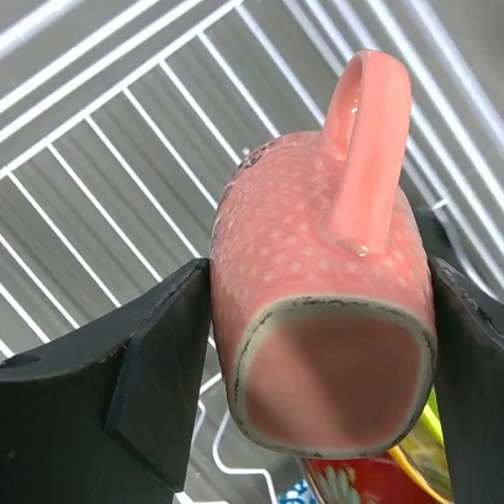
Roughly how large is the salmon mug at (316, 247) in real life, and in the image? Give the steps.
Physical size ≈ 9.1 cm
Edges: (304, 132), (338, 458)
Apparent size = √((338 - 304)² + (458 - 132)²) = 328 px
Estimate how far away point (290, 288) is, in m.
0.099
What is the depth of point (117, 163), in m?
0.324
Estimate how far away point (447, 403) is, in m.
0.116
